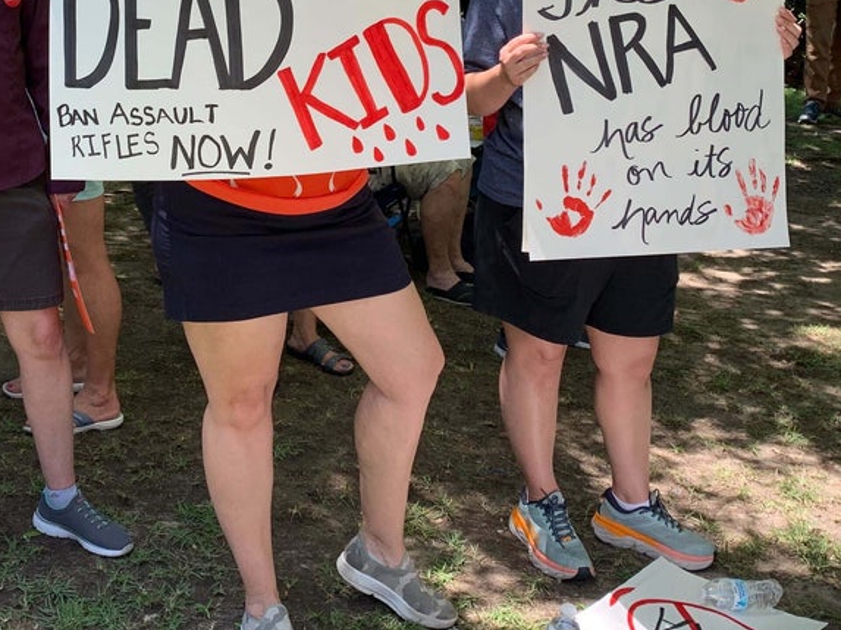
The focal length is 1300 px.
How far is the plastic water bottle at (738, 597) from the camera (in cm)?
310.0
